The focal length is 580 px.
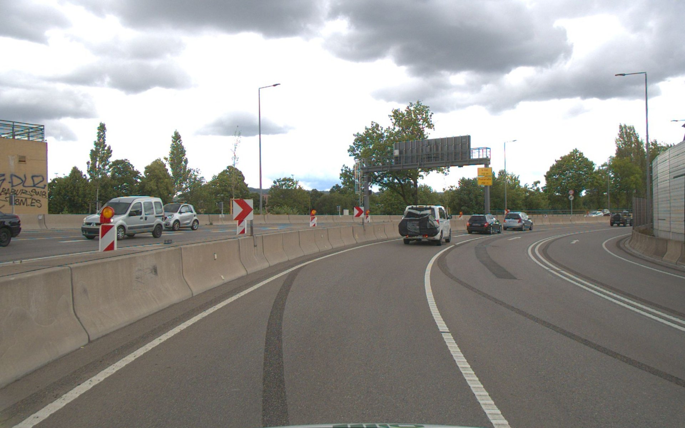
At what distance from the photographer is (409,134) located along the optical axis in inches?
2959

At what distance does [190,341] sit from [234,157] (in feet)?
139

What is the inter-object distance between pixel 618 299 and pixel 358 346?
23.2 ft

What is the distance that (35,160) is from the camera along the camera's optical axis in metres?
30.9

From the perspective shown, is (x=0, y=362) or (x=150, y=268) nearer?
(x=0, y=362)

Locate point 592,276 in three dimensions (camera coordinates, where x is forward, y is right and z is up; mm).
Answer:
(15776, 6703, -1737)

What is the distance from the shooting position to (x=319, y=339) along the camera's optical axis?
7.05m

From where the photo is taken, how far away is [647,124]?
139 feet

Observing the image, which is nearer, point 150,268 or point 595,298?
point 150,268

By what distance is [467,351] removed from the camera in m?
6.68

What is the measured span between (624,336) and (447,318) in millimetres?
2425

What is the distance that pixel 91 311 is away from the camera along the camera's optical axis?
6.68 metres

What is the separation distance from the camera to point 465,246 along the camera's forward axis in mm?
27335

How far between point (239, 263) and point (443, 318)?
5.94 m

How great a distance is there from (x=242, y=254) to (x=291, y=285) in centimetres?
227

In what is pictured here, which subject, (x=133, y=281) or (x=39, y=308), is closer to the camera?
(x=39, y=308)

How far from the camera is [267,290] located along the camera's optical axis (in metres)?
11.1

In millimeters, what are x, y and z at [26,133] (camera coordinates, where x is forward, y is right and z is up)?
(30808, -17198, 3919)

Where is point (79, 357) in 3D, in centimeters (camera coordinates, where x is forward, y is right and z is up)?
(591, -275, -144)

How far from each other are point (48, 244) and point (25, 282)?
1744 centimetres

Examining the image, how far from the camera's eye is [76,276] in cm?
644

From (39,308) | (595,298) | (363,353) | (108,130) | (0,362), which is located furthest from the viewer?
(108,130)

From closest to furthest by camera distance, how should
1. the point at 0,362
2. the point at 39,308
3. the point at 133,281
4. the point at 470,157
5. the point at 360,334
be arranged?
the point at 0,362
the point at 39,308
the point at 360,334
the point at 133,281
the point at 470,157
